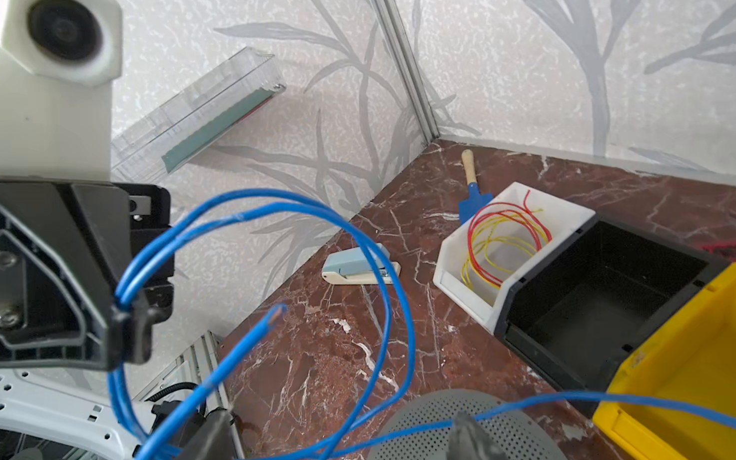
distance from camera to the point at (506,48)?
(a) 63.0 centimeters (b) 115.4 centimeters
(a) 63.0 centimeters
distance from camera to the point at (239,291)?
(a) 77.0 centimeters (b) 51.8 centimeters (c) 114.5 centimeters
(a) 77.0 centimeters
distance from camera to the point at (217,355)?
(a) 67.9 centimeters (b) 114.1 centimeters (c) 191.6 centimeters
(a) 67.9 centimeters
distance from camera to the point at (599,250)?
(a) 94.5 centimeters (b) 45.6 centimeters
(b) 45.6 centimeters
